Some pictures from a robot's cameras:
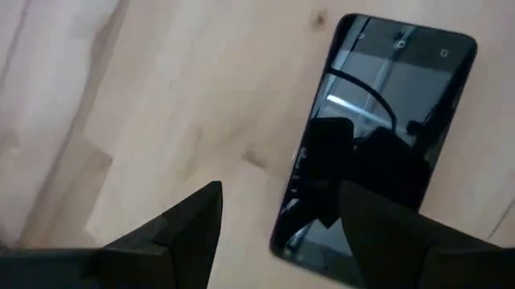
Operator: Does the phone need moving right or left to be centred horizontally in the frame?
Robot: left
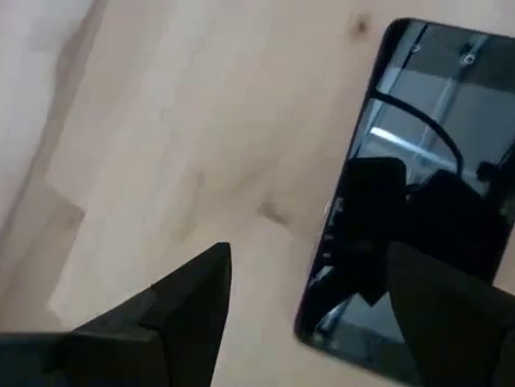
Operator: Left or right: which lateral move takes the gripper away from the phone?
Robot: left
